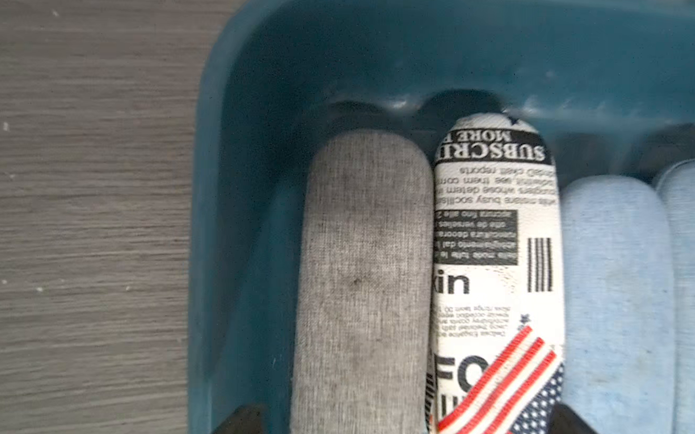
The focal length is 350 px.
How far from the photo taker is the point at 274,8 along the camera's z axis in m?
0.114

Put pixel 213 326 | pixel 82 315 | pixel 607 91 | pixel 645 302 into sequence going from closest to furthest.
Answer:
pixel 213 326, pixel 645 302, pixel 607 91, pixel 82 315

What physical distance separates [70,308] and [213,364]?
0.112m

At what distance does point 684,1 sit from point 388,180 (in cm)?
12.5

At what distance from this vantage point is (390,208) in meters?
0.145

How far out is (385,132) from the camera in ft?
0.514

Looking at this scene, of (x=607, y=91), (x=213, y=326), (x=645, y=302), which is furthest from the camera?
(x=607, y=91)

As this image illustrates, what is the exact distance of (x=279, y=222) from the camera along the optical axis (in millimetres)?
169

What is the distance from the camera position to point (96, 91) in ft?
0.621

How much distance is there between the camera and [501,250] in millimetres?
143

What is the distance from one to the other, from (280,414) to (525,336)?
0.391ft

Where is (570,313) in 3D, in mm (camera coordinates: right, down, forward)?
(101, 41, 146)

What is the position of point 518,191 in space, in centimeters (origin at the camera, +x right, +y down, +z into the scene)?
(7.5, -1.0, 14.5)

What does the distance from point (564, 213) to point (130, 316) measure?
212mm

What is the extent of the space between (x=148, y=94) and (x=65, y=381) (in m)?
0.135

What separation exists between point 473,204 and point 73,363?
0.660 feet

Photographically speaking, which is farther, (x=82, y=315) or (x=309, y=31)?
(x=82, y=315)

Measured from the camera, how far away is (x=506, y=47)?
0.456 ft

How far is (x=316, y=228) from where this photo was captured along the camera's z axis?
153 mm

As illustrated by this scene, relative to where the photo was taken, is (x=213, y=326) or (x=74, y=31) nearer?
(x=213, y=326)

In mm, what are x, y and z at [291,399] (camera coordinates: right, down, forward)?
(-23, 75, 157)

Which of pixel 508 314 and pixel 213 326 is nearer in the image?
pixel 213 326

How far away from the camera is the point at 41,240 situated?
0.188 meters
